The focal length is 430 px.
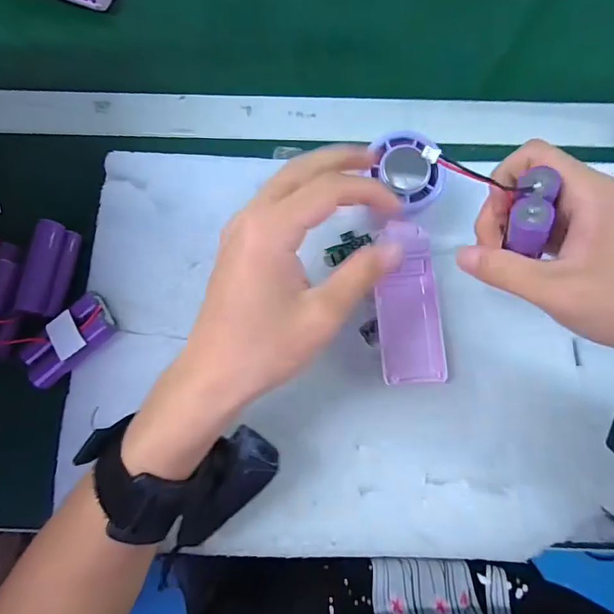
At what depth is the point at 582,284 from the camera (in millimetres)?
198

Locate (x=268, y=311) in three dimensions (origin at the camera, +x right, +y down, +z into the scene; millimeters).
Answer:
(-17, 1, 189)

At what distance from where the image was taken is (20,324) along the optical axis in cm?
31.3

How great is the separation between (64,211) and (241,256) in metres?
0.208

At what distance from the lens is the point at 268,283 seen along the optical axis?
0.612 feet

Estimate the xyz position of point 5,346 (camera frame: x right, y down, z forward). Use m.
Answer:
(-0.220, 0.028, 0.309)

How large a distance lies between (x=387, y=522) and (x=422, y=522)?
0.073 ft

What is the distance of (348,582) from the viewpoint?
30.0cm

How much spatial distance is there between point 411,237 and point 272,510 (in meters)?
0.204

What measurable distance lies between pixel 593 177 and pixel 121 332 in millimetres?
298

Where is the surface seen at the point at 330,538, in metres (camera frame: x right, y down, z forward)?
(0.015, 0.147, 0.281)

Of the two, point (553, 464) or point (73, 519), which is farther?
point (553, 464)

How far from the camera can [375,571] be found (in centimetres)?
31.4

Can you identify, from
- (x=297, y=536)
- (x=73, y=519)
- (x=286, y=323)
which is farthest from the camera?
(x=297, y=536)

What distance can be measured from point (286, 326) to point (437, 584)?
25.8 centimetres

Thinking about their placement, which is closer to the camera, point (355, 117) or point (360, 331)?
point (360, 331)

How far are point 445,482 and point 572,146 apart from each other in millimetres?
278

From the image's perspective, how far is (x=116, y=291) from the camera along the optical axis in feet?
1.036

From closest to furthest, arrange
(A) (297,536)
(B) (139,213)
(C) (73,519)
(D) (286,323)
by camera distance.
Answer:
(D) (286,323), (C) (73,519), (A) (297,536), (B) (139,213)

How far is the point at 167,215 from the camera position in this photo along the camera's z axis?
1.079 ft

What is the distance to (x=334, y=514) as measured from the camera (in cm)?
28.3

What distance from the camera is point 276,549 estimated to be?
0.928 feet

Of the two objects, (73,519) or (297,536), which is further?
(297,536)
